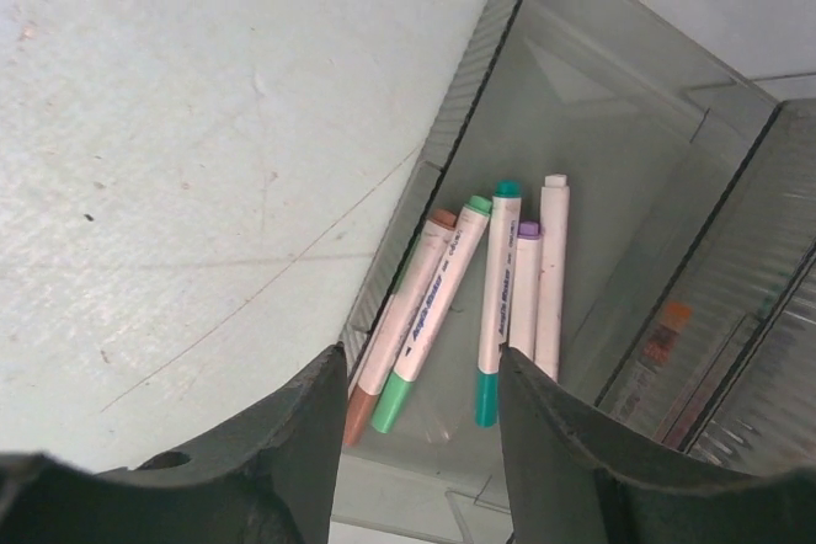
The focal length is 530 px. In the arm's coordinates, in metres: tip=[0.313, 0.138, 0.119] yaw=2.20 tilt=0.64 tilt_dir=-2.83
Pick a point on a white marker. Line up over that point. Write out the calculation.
White marker: at (555, 190)
Going straight down, the gripper lands at: (386, 295)
Gap right in the picture ≈ 0.084 m
Gap up in the picture ≈ 0.035 m
Picture right, in the arm's axes = (cos(yaw), sin(yaw)) = (cos(2.20), sin(2.20)) = (-0.589, 0.808)
Picture up, in the arm's axes = (-sin(yaw), cos(yaw)) = (-0.808, -0.589)
Move = gap right · picture right + gap up · picture up = 0.084 · (-0.589, 0.808) + 0.035 · (-0.808, -0.589) = (-0.078, 0.047) m
Target = tip + move = (0.313, 0.138) + (-0.078, 0.047) = (0.235, 0.185) m
Length of the move = √((-0.078)² + 0.047²) = 0.091 m
Lined up already (within 0.02 m)? 0.091 ≥ 0.02, so no
